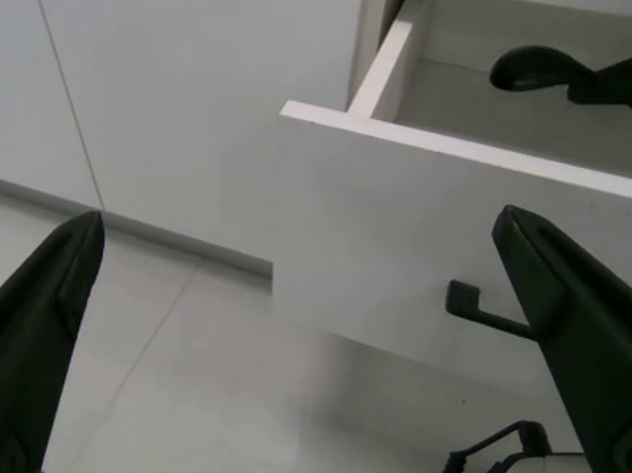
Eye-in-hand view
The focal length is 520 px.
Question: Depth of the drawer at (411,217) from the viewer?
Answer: 337 millimetres.

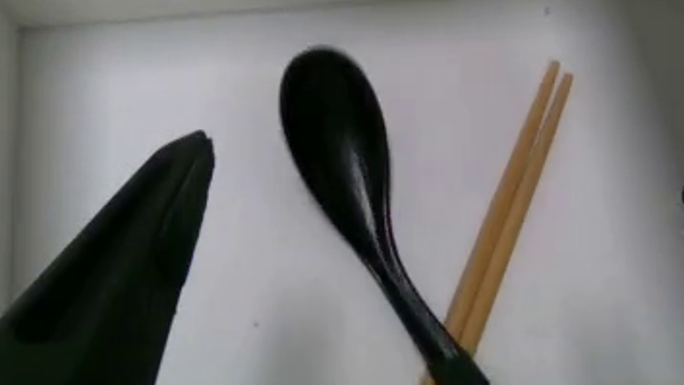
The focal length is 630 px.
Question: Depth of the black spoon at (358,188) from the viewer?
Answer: 231 millimetres.

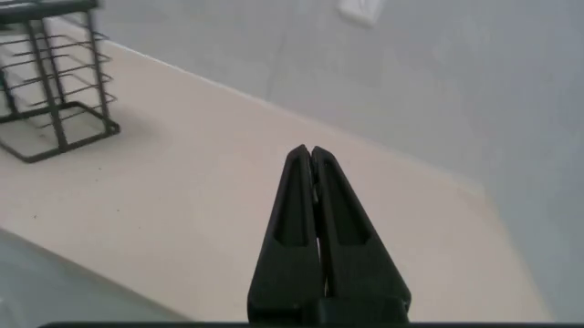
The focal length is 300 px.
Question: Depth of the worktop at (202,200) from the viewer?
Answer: 426 millimetres.

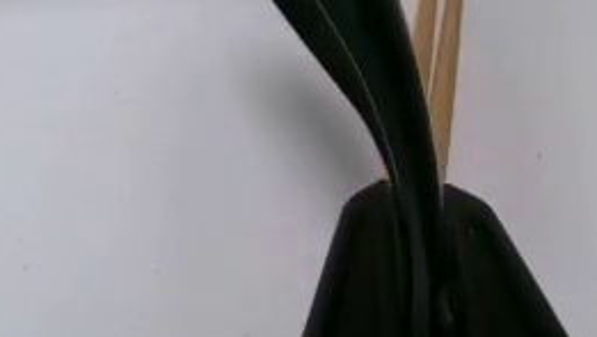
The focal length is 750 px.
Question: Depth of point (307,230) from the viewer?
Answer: 188 millimetres.

